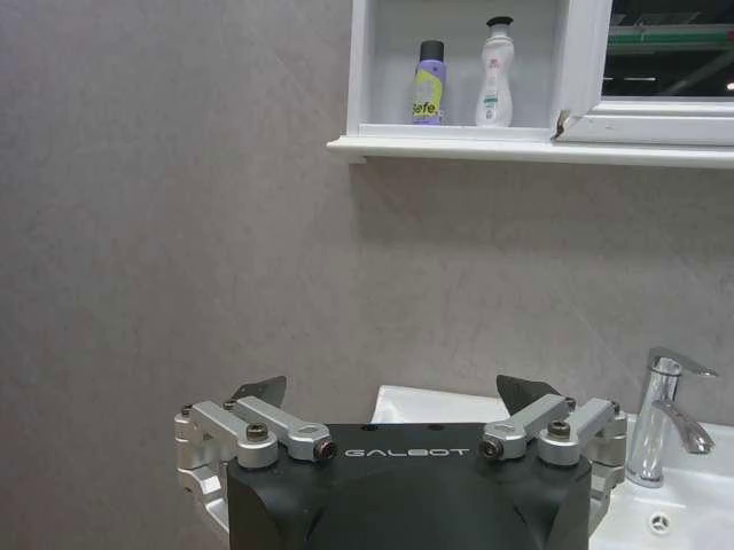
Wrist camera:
- For this image, is the point at x=346, y=57 less than 37 cm away from the camera? Yes or no?
- No.
- Work out how far the point at x=290, y=148 is from the camera's viewpoint.
- About 71.3 cm.
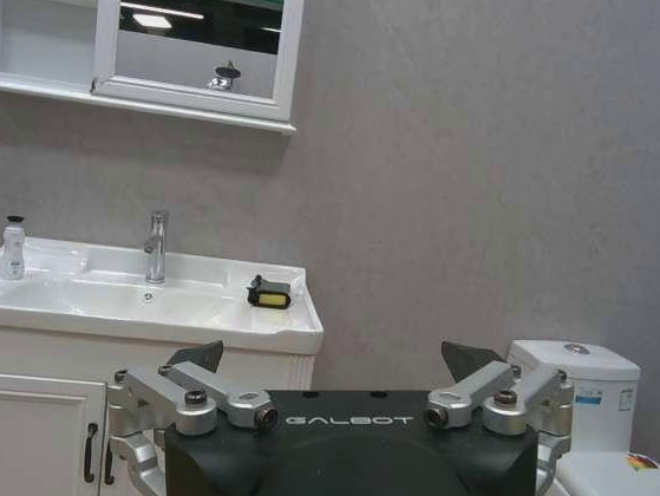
- For this image, is the point at x=46, y=49 less than 300 cm away from the camera? Yes or no?
- Yes.
- Work out how far the point at x=631, y=11 is from the camera's viewpoint.
- About 128.7 cm.
